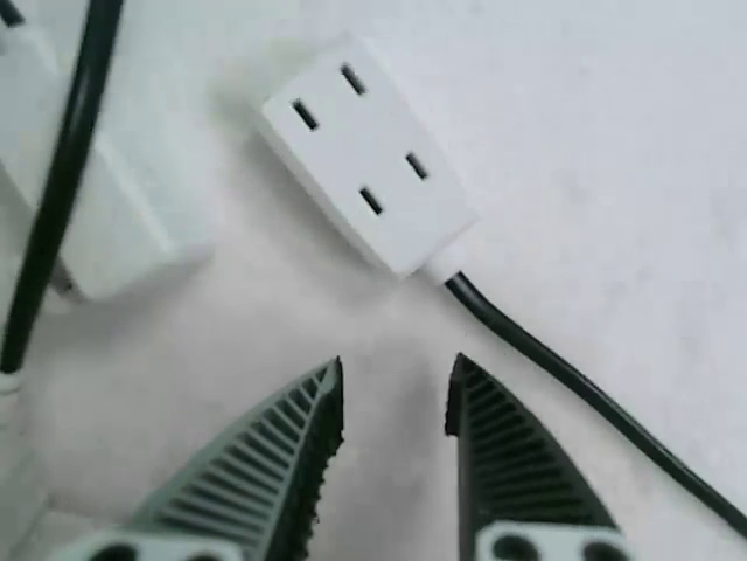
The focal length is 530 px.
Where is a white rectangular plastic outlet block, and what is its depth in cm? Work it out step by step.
Pixel: (339, 123)
Edge pixels: (300, 73), (440, 248)
Size in pixels = sqrt((440 - 300)^2 + (248 - 73)^2) = 224 px
True size ≈ 4.8 cm
Distance from the camera = focal length * true size / size in pixels = 530 * 4.8 / 224 = 11.4 cm
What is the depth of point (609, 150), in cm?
13.9
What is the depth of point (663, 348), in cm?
14.2
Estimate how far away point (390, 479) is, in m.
0.136
